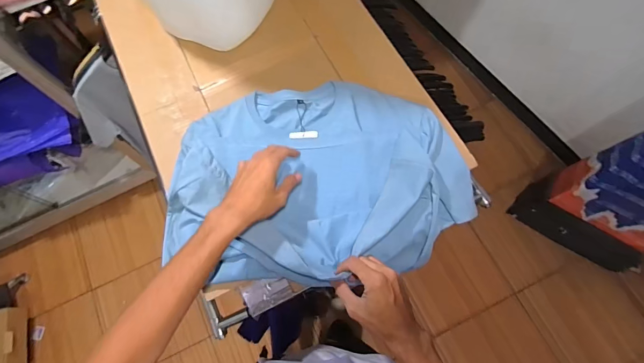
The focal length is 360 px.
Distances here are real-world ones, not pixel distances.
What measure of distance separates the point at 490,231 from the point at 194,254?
1454mm

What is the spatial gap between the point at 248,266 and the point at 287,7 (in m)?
0.539

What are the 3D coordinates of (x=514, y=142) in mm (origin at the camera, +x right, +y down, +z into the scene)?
(903, -185, 1705)

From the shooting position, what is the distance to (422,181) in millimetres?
570

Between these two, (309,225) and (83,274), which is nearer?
(309,225)

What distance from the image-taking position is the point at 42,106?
1103 mm

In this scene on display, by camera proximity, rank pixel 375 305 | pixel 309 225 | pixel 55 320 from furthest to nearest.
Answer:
pixel 55 320 → pixel 309 225 → pixel 375 305

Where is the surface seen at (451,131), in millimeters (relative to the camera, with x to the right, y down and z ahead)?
(229, -88, 643)

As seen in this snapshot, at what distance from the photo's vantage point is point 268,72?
2.370ft

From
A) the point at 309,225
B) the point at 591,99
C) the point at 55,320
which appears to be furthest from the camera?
the point at 55,320

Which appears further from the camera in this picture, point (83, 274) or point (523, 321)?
point (83, 274)

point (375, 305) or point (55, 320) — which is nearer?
point (375, 305)

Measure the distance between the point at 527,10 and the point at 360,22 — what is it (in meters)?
1.102

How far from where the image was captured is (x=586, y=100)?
142.9 cm

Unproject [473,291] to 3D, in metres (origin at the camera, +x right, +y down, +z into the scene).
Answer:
(0.632, 0.457, 1.513)

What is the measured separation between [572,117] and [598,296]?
73.7 centimetres

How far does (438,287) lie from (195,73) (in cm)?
127.2

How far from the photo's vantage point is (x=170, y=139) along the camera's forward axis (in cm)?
68.2

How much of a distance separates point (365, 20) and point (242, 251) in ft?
1.705

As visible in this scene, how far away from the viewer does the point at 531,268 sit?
5.034 ft

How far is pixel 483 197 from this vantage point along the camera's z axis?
2.464ft

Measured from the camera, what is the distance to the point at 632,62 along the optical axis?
1.251 m

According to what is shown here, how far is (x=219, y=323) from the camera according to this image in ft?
2.325
